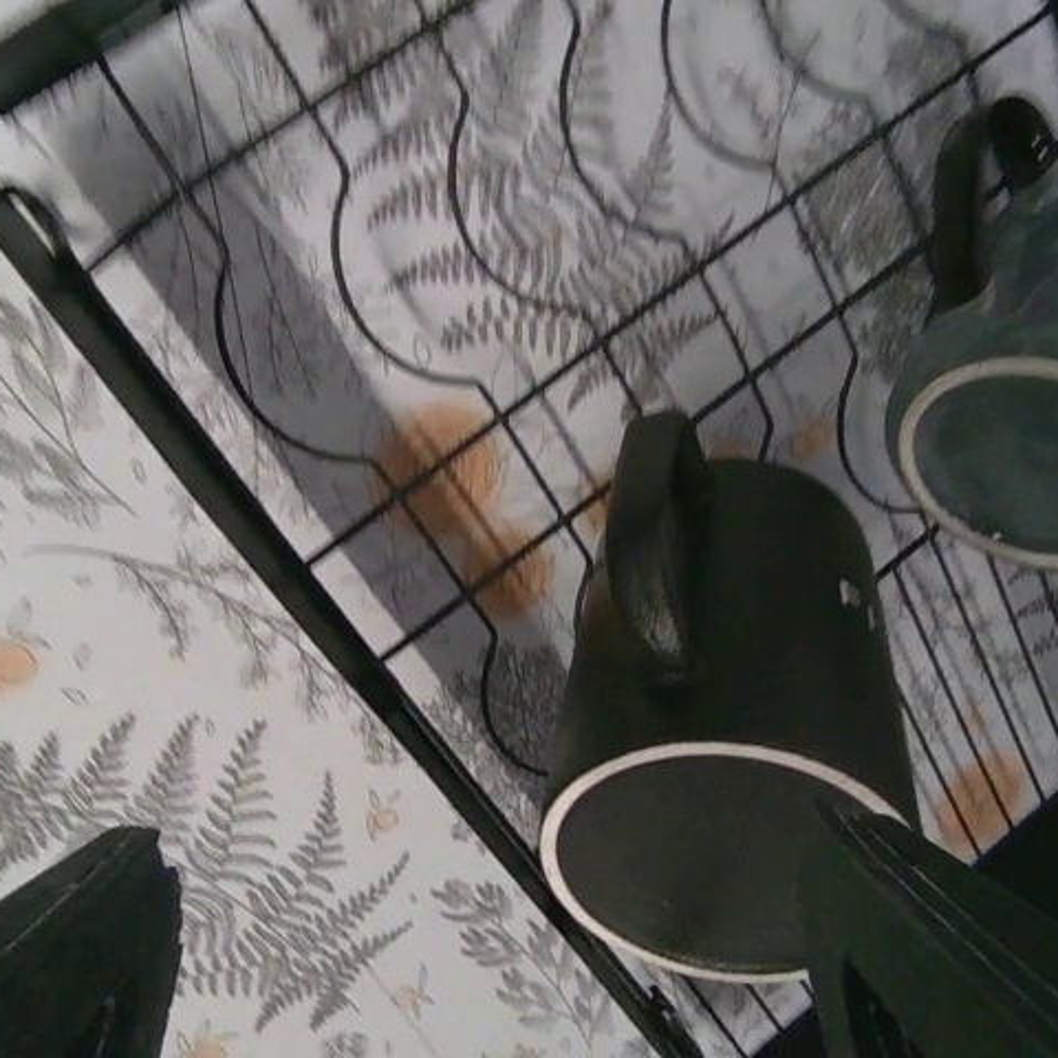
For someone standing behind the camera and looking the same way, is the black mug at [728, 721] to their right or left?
Right

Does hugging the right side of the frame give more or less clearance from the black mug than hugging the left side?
Less

